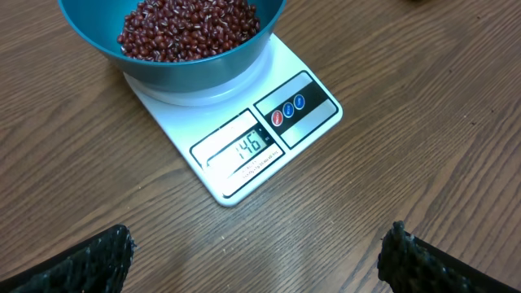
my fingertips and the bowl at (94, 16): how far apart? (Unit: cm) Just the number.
22.2

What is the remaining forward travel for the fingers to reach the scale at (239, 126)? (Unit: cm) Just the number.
15.5

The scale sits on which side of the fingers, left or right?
left

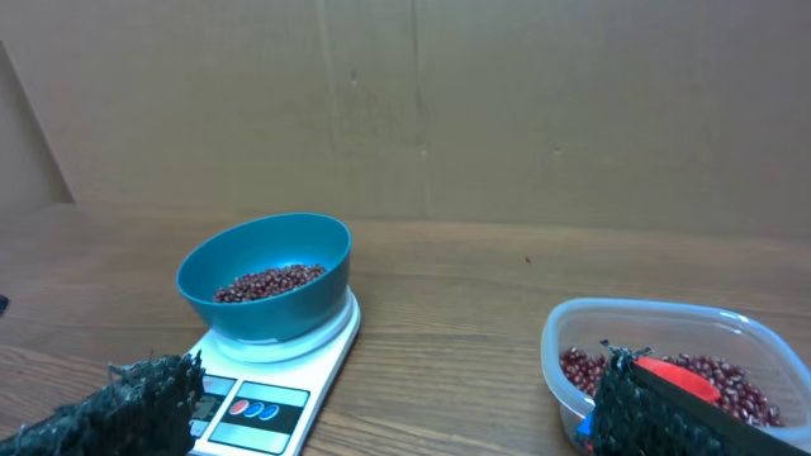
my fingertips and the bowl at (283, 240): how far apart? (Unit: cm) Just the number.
40.7

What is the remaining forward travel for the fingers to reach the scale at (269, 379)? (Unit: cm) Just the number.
20.0

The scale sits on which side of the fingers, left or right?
left

